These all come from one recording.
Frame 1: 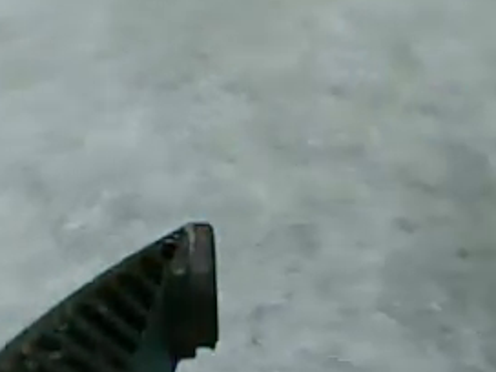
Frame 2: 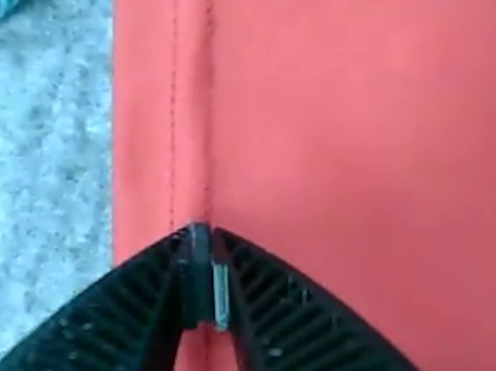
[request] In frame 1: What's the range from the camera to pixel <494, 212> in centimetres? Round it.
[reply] 26 cm
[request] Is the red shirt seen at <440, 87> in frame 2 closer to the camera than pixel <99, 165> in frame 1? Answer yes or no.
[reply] yes
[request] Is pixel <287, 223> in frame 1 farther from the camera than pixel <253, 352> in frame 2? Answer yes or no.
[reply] yes
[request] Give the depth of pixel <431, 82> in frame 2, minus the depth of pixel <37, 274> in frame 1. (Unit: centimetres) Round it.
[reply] -14 cm
